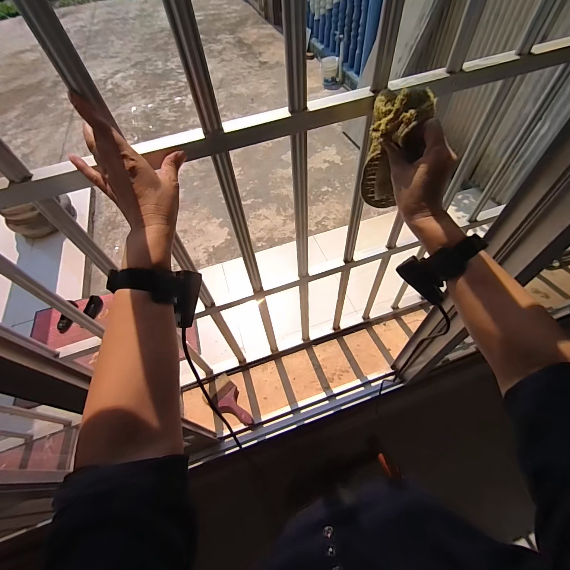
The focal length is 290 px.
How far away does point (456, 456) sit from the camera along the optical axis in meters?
1.03

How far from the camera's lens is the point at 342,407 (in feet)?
2.80

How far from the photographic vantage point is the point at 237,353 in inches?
37.74

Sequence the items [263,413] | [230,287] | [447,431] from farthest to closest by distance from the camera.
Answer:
1. [230,287]
2. [447,431]
3. [263,413]

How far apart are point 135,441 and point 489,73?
25.22 inches

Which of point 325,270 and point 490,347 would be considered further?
point 325,270

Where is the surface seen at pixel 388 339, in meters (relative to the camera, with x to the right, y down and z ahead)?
(0.367, 0.194, 1.020)

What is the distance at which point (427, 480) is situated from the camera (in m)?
1.06

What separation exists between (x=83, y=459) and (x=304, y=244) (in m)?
0.47

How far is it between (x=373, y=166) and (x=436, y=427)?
42.31 inches

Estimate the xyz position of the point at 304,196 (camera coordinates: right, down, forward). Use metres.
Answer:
(0.033, -0.151, 0.492)

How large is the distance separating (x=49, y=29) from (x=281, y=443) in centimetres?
115.1

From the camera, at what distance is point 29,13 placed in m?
0.24

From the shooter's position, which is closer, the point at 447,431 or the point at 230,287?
the point at 447,431

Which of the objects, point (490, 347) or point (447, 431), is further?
point (447, 431)

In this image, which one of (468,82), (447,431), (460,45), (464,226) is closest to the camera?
(460,45)

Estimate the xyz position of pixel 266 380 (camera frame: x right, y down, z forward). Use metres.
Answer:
(-0.061, 0.322, 0.969)

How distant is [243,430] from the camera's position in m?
0.85

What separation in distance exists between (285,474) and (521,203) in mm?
1068

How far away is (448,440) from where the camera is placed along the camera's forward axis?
3.462ft

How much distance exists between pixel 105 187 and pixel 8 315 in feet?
1.84

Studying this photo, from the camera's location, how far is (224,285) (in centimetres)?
249.7

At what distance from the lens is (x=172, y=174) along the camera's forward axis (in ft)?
1.12
